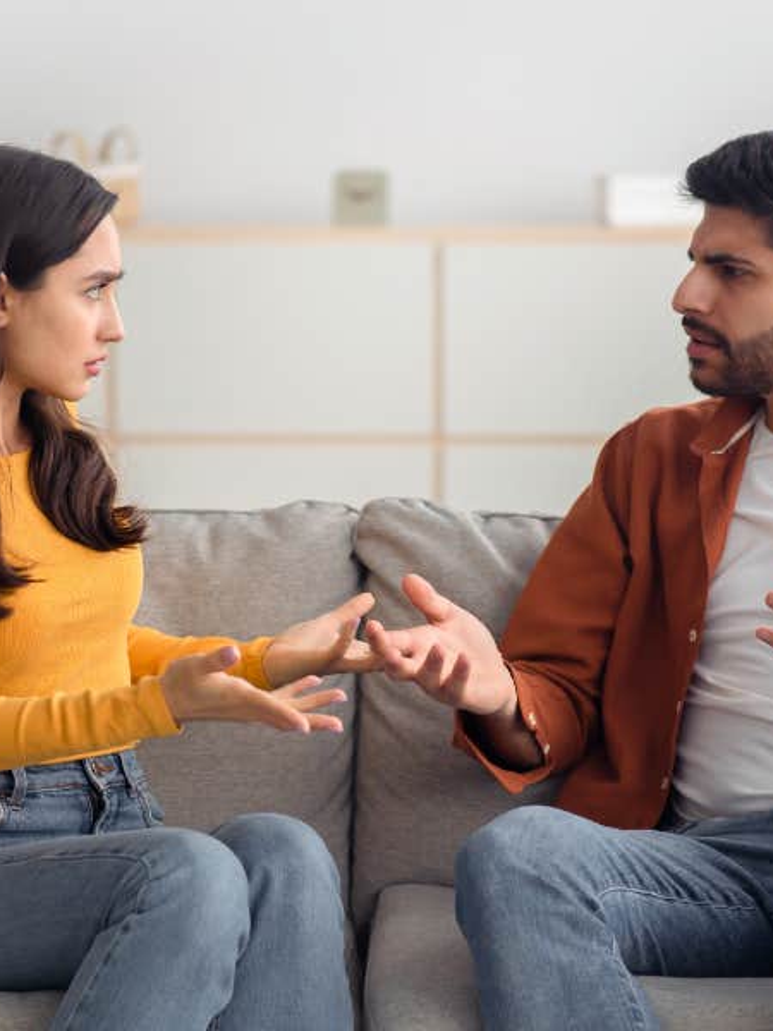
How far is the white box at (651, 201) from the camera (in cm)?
473.4
